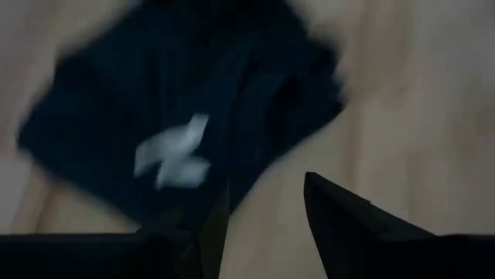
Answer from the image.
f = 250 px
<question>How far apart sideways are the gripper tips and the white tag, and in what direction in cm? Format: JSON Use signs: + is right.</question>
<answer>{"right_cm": -6.9}</answer>
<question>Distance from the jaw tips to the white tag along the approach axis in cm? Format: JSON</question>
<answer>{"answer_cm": 7.0}</answer>
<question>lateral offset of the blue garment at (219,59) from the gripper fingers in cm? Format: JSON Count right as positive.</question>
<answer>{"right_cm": -3.5}</answer>
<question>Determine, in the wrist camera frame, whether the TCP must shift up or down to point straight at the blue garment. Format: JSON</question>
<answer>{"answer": "up"}</answer>
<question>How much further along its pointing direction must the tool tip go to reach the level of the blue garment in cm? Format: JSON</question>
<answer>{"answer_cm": 11.3}</answer>
